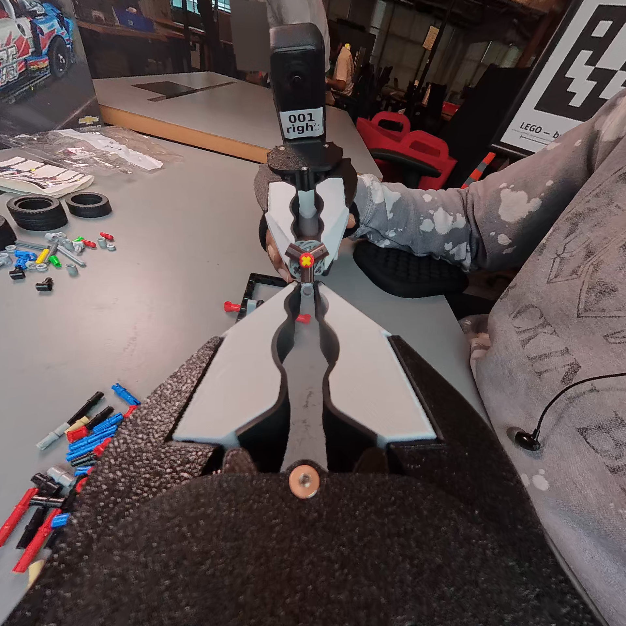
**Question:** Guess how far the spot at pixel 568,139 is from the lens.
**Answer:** 28.2 centimetres.

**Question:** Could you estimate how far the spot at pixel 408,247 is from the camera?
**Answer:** Approximately 39.3 centimetres.

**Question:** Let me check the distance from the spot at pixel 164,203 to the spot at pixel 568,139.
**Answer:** Around 50.5 centimetres.

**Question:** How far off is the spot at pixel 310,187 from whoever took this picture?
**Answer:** The spot at pixel 310,187 sits about 25.3 centimetres away.

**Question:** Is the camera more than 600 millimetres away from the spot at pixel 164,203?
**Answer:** nope

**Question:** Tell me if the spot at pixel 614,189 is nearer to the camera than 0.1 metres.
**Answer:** nope

